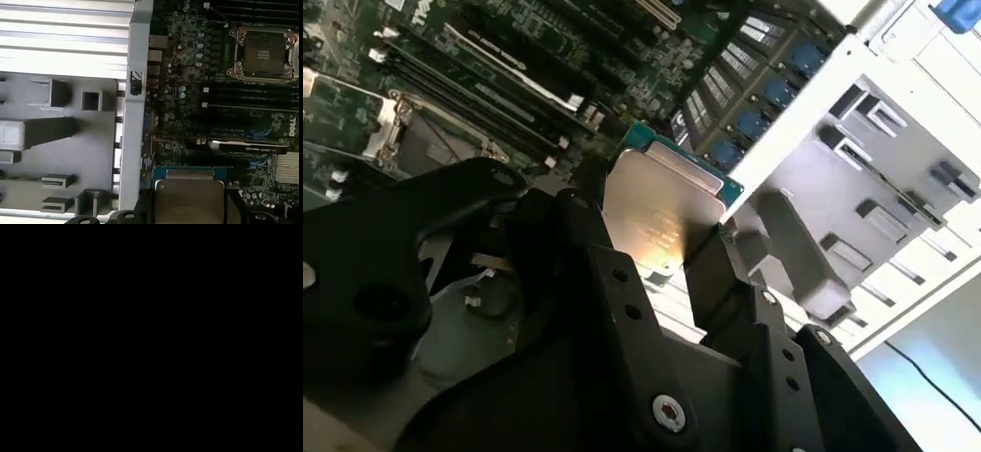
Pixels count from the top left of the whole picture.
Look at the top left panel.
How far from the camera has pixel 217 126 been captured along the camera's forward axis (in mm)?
356

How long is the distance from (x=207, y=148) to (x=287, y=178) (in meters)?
0.122

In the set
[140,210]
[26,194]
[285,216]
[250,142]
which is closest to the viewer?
[140,210]

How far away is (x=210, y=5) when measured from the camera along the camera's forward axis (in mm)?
352

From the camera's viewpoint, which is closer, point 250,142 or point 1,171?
point 250,142

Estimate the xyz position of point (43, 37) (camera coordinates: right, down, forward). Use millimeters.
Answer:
(-160, -113, 400)

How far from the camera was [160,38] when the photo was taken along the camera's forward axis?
33.3 cm

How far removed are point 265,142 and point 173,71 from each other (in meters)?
0.156

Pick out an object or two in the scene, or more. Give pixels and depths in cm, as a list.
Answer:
- cpu [190, 210]: 15.2 cm

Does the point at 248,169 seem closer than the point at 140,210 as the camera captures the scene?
No

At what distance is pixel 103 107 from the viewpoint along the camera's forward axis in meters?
0.386

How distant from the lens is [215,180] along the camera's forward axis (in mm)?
152

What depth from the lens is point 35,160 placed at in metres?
0.396

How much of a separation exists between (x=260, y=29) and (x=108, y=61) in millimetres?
228

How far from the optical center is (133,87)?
0.214 meters

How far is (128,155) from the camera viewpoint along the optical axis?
0.215 m

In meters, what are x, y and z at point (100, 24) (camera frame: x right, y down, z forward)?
(-0.073, -0.133, 0.392)

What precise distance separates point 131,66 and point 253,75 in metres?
0.213
